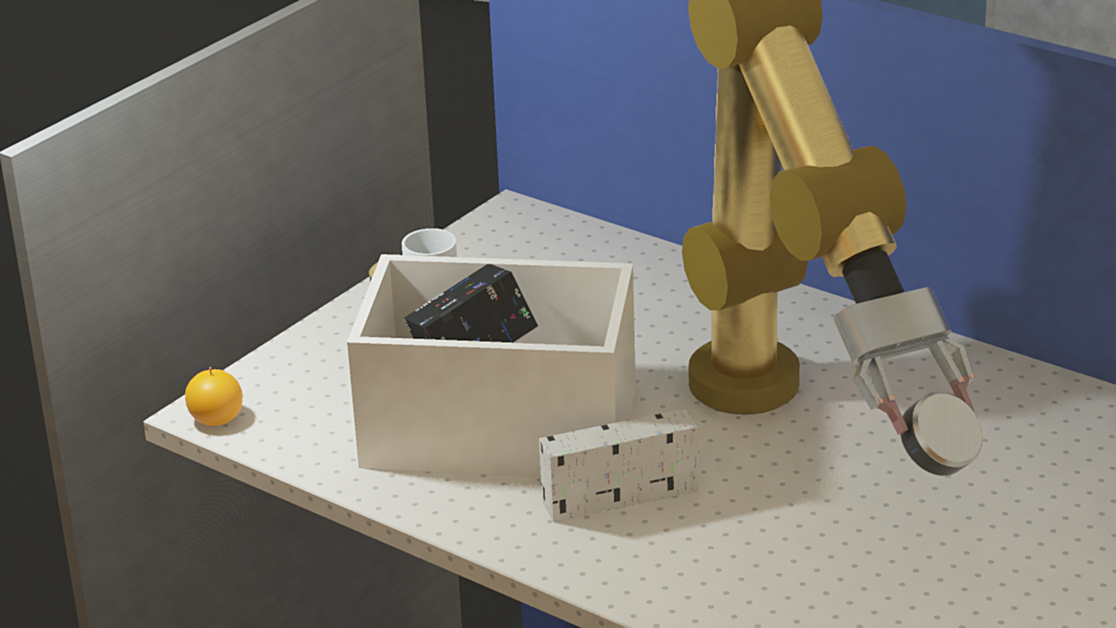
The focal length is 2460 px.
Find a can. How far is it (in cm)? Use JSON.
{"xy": [942, 433], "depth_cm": 256.2}
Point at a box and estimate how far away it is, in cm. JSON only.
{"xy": [619, 464], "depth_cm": 271.5}
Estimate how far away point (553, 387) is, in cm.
274.0
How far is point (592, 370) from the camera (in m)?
2.722
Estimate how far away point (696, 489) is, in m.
2.766
